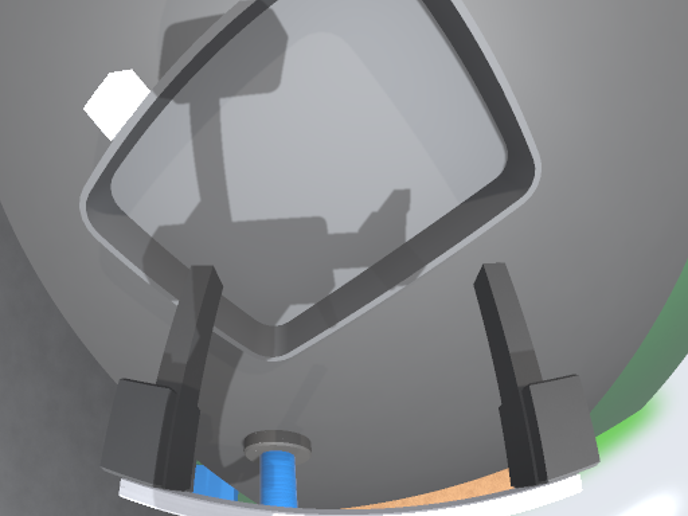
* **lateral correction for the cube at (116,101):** left
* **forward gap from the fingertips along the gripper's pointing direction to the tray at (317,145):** 8.8 centimetres
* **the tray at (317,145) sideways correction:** 1.7 centimetres left
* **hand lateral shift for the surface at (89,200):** 14.9 centimetres left
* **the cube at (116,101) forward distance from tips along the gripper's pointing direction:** 6.5 centimetres
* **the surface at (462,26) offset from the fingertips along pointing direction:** 8.8 centimetres
